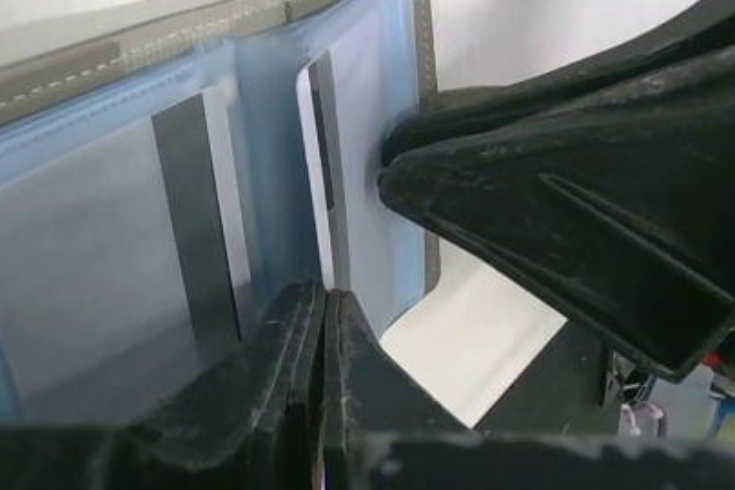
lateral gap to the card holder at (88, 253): Left 39 mm.
